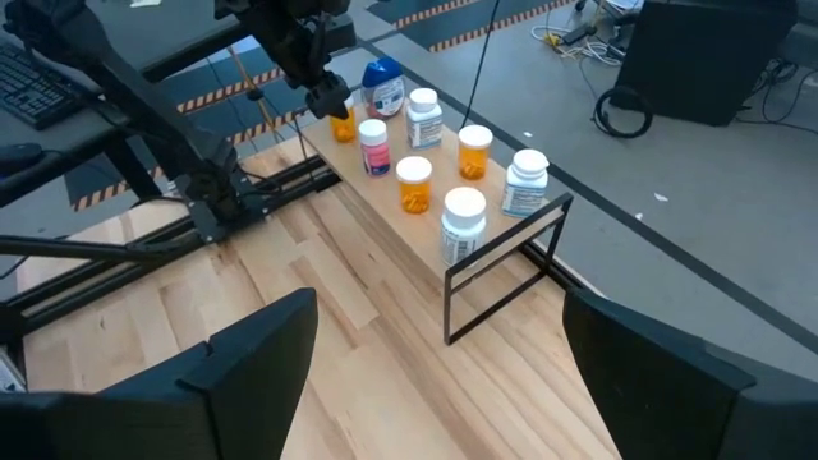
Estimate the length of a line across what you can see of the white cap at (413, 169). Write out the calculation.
Physical size ≈ 4.3 cm
Edges: (396, 169), (431, 169)
Apparent size = 431 − 396 = 35 px
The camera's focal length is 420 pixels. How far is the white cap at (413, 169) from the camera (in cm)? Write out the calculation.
Distance from the camera = focal length × physical size ÷ apparent size = 420 × 4.3 ÷ 35 = 51.6 cm
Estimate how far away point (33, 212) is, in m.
2.08
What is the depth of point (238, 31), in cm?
104.0
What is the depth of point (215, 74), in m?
2.75
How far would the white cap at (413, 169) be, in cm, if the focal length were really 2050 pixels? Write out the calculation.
Distance from the camera = focal length × physical size ÷ apparent size = 2050 × 4.3 ÷ 35 = 251.9 cm
